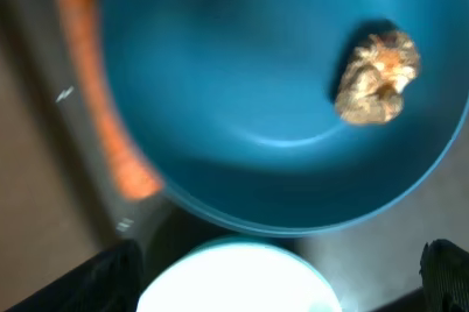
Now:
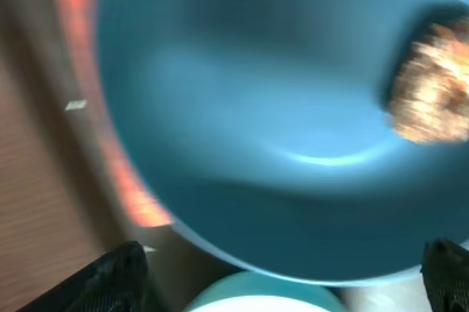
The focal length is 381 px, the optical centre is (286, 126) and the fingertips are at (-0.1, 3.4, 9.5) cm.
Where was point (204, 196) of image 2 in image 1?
[188, 167]
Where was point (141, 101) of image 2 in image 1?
[136, 87]
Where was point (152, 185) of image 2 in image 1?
[146, 155]
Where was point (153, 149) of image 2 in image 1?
[146, 129]
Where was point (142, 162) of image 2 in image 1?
[140, 139]
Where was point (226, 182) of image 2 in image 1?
[204, 160]
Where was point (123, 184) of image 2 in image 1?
[113, 161]
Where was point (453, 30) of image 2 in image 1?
[382, 39]
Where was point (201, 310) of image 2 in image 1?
[182, 264]
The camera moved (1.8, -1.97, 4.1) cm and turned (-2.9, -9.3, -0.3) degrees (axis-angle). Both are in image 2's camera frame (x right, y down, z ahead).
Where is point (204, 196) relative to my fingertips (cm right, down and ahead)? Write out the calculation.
In image 1: (188, 167)
Lens distortion: small
Corrected for the turn = (188, 167) rotated by (2.9, 9.3, 0.3) degrees = (252, 146)
Parallax in y = 146 - 196 = -50 px
Pixels from centre = 146 - 126 = 20 px
Depth = (focal length * move down - pixels from centre * move ahead) / parallax = (381 * (-1.97) - 20 * 4.1) / (-50) = (-750.57 - 82) / (-50) = -832.57 / (-50) = 16.7 cm
Right of the camera = (x - centre x) * depth / focal length = (204 - 286) * 16.7 / 381 = -3.6 cm
Down from the camera = (y - centre y) * depth / focal length = (196 - 126) * 16.7 / 381 = 3.1 cm
Offset = (right, down, depth) - fingertips = (-3.6, 3.1, 16.7) - (-0.1, 3.4, 9.5) = (-3.5, -0.3, 7.2) cm
Between the fingers? no
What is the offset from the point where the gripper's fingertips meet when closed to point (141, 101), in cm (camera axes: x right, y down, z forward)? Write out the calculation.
In image 1: (136, 87)
Lens distortion: small
Corrected for the turn = (136, 87) rotated by (2.9, 9.3, 0.3) degrees = (203, 69)
Parallax in x = 203 - 141 = 62 px
Pixels from centre = 203 - 286 = -83 px
Depth = (focal length * move right - pixels from centre * move ahead) / parallax = (381 * 1.8 - (-83) * 4.1) / 62 = (685.8 - (-340.3)) / 62 = 1026.1 / 62 = 16.5 cm
Right of the camera = (x - centre x) * depth / focal length = (141 - 286) * 16.5 / 381 = -6.3 cm
Down from the camera = (y - centre y) * depth / focal length = (101 - 126) * 16.5 / 381 = -1.1 cm
Offset = (right, down, depth) - fingertips = (-6.3, -1.1, 16.5) - (-0.1, 3.4, 9.5) = (-6.2, -4.5, 7.0) cm
Between the fingers? no
